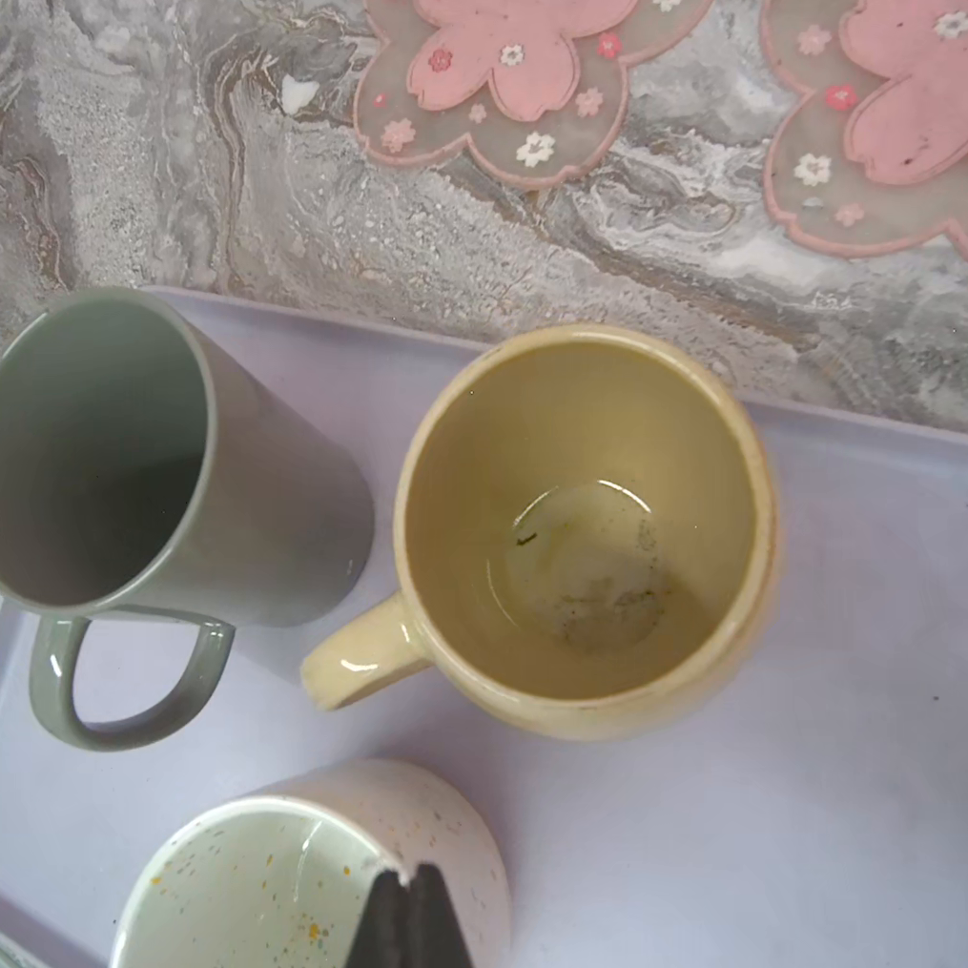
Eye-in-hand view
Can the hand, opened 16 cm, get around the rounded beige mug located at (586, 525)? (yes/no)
Yes.

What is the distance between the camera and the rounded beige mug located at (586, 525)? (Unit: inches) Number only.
9.0

